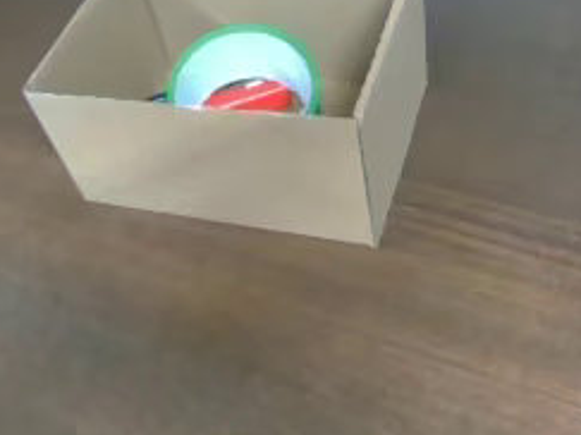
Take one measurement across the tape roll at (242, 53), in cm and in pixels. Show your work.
Actual span: about 8.5 cm
Opposite edges: (177, 63), (317, 71)
Apparent span = sqrt((317 - 177)^2 + (71 - 63)^2) = 140 px
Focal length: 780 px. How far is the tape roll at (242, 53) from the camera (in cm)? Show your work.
Depth = focal length * actual span / apparent span = 780 * 8.5 / 140 = 47.4 cm
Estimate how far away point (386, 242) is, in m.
0.430
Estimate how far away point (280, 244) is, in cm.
44.5
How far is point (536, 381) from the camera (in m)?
0.359
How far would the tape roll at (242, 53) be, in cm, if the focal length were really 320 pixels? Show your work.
Depth = focal length * actual span / apparent span = 320 * 8.5 / 140 = 19.4 cm
